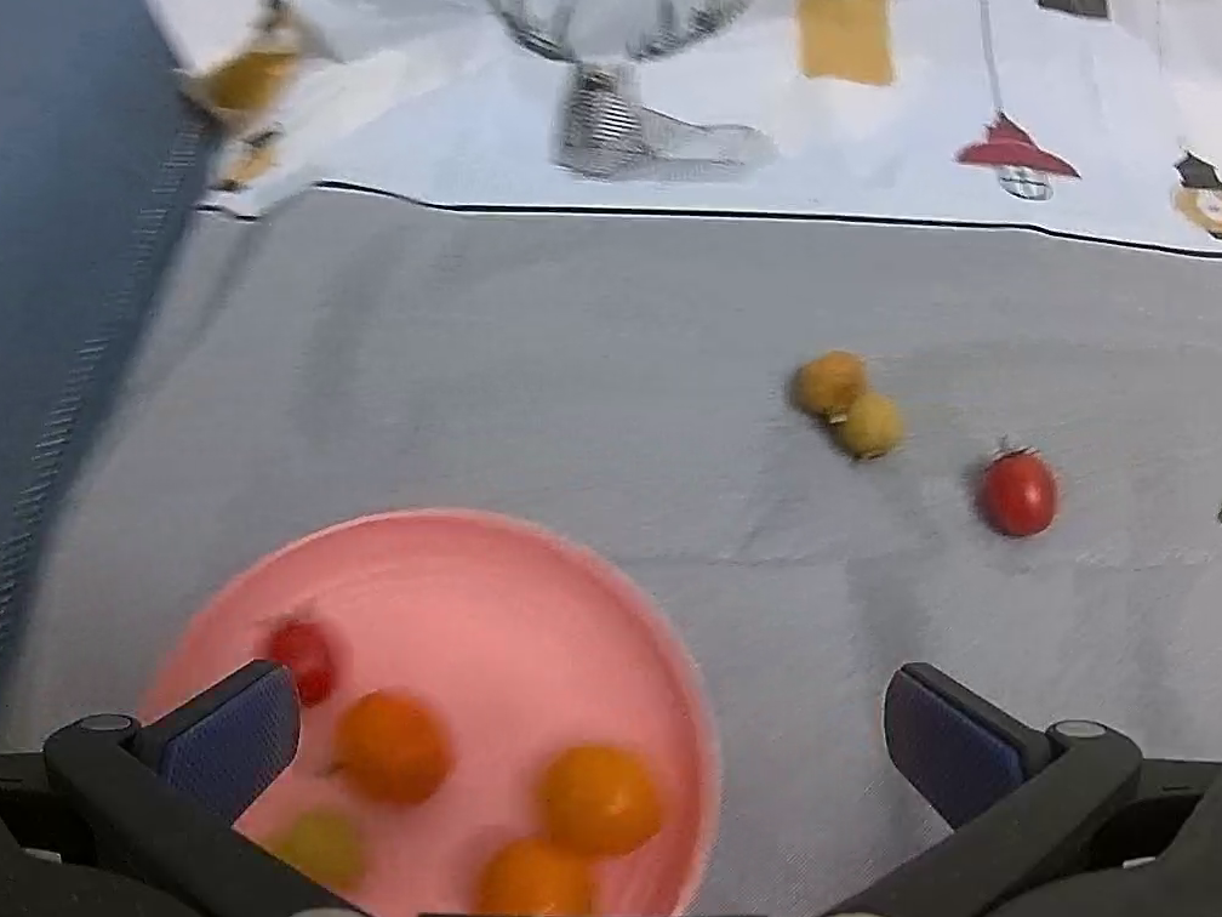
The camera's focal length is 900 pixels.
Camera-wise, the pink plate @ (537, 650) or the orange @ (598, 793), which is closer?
orange
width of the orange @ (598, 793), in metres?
0.038
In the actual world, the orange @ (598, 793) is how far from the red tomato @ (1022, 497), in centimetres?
20.7
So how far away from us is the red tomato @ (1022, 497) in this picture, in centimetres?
33.9
